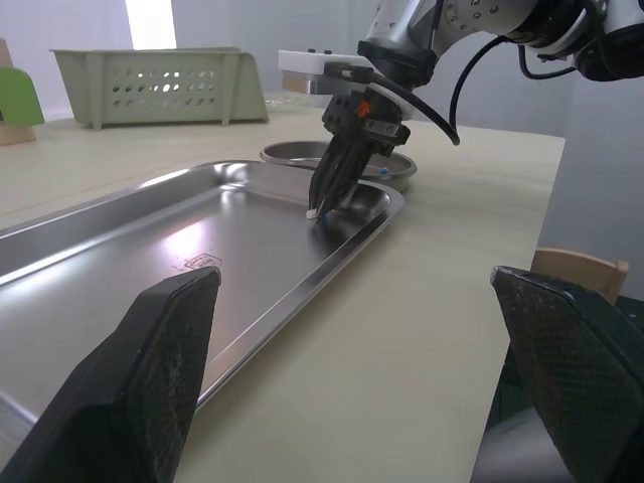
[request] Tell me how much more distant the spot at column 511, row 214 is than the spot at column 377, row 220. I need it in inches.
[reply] 2.8
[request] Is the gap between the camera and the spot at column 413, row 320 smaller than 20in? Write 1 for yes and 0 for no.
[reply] 1
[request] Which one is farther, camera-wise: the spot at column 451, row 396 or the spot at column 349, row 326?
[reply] spot at column 349, row 326
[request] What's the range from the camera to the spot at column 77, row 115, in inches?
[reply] 25.4
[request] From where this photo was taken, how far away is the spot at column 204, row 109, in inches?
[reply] 26.9
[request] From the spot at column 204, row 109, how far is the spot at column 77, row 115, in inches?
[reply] 8.1
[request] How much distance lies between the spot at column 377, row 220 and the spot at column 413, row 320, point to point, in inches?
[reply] 3.8
